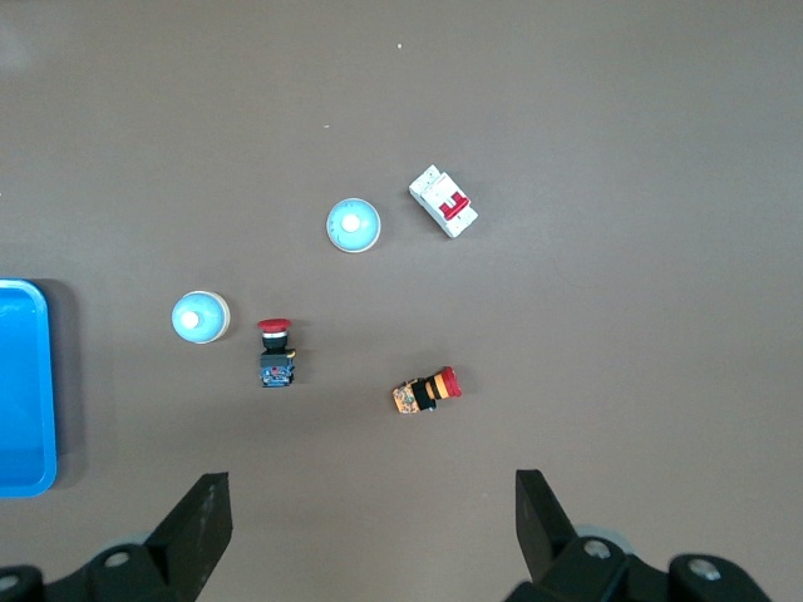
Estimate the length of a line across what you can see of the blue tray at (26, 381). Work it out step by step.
Actual size: about 25.6 cm
Edges: (28, 282), (28, 496)
Apparent size = 496 - 282 = 214 px
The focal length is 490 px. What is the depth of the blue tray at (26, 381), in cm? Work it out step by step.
Depth = focal length * actual size / apparent size = 490 * 25.6 / 214 = 58.6 cm
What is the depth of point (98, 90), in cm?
57.5
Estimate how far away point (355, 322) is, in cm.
59.7
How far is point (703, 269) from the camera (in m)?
0.592
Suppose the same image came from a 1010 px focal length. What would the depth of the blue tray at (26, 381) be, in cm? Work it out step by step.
Depth = focal length * actual size / apparent size = 1010 * 25.6 / 214 = 120.8 cm
